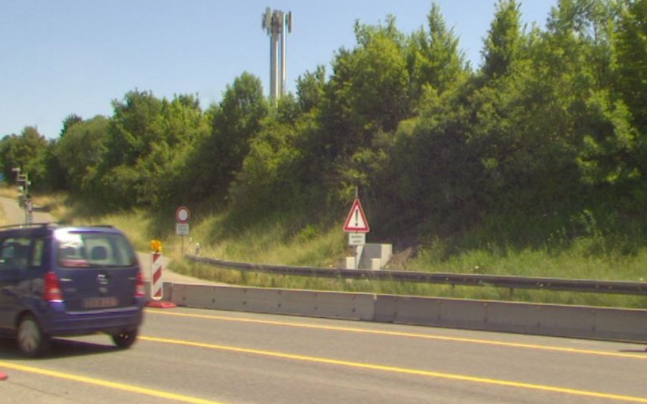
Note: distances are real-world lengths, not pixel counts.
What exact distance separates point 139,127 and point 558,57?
58688 mm

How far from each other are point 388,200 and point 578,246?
37.9ft

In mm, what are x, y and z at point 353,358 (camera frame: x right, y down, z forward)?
(406, 2004, 10328)

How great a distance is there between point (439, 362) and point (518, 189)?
62.3 feet

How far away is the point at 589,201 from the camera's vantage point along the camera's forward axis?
26.2 meters

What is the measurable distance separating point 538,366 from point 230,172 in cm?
5167

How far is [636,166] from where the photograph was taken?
2610 cm

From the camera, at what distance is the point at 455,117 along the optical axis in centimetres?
3050

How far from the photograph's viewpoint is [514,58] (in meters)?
31.1

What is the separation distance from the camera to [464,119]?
3036 centimetres

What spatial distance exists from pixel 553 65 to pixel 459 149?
519 cm

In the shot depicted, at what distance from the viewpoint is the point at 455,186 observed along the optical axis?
3045 centimetres

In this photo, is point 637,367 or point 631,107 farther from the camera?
point 631,107

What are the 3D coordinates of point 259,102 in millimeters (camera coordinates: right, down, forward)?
(-4647, -7100, 58635)

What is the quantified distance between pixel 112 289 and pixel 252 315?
7.07 m

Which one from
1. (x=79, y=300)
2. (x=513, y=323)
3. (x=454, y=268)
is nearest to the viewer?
(x=79, y=300)

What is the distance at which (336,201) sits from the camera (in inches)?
1522

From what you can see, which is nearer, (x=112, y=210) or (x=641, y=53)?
(x=641, y=53)

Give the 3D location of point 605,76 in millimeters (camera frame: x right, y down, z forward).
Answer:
(9607, -4124, 26172)

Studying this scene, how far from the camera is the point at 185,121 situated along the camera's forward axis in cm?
7764

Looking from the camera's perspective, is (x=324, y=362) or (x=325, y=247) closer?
(x=324, y=362)

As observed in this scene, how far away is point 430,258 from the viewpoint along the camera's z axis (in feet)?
86.7

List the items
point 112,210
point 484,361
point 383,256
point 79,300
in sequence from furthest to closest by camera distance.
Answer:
point 112,210
point 383,256
point 484,361
point 79,300
